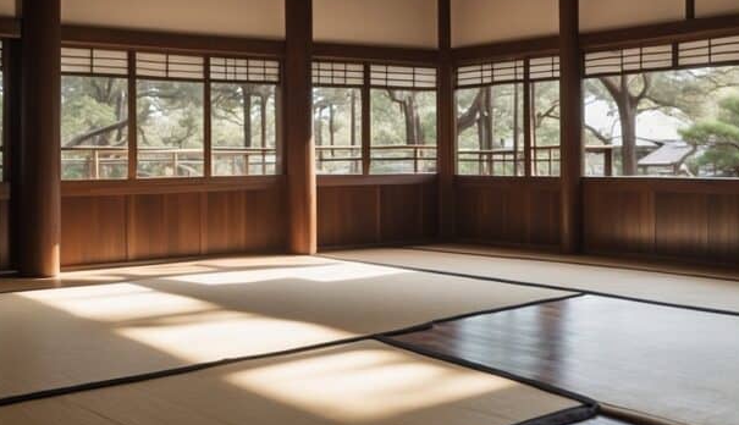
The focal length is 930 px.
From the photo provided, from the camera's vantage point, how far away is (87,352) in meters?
4.19

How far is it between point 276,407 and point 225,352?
94 centimetres

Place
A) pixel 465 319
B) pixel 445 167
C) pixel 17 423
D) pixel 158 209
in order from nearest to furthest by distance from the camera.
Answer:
pixel 17 423 < pixel 465 319 < pixel 158 209 < pixel 445 167

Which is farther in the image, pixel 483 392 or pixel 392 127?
pixel 392 127

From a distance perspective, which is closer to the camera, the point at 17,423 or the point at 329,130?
the point at 17,423

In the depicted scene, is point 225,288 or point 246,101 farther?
point 246,101

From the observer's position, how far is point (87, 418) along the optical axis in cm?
316

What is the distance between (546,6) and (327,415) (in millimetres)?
6101

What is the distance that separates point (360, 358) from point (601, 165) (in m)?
6.74

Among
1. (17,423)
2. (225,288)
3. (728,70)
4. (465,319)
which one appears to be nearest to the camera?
(17,423)

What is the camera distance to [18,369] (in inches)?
153

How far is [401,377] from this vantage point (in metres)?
3.67

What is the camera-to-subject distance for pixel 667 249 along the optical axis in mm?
7632

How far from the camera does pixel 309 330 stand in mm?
4663

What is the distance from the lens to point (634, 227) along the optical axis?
7866 mm

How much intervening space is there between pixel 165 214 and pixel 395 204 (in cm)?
240

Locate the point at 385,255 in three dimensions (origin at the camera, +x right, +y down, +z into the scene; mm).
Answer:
(141, 382, 8204)

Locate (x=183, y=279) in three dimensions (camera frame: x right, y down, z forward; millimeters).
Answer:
(-1323, 474, 6646)

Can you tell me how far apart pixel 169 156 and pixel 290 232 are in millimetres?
1254

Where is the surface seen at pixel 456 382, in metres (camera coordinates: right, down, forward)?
(0.33, 0.66, 3.59)

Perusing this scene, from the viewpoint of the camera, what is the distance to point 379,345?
4.29 m

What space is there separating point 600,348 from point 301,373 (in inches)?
54.7

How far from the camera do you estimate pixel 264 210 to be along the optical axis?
27.4 feet
